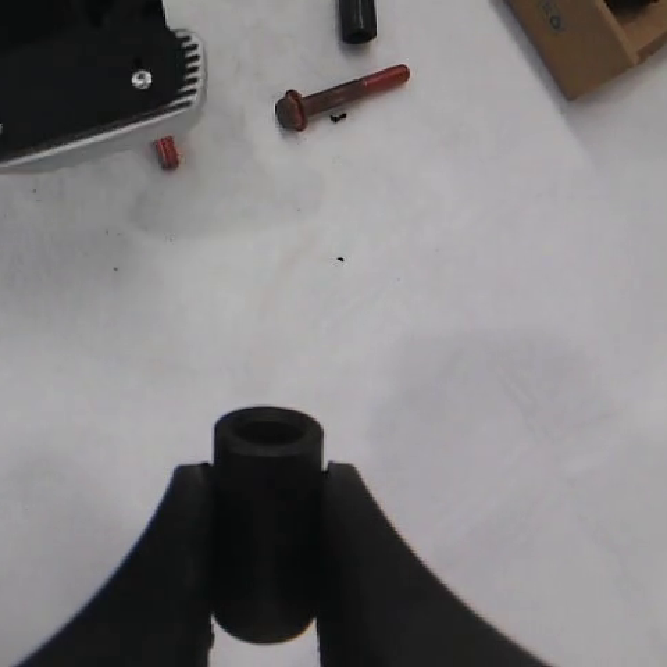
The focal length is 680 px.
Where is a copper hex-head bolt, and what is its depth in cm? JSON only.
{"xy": [295, 110], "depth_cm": 34.2}
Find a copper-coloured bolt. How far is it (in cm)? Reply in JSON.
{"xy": [167, 153], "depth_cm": 33.8}
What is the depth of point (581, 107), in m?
0.391
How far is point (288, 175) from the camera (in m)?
0.356
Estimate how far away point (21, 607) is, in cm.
32.2
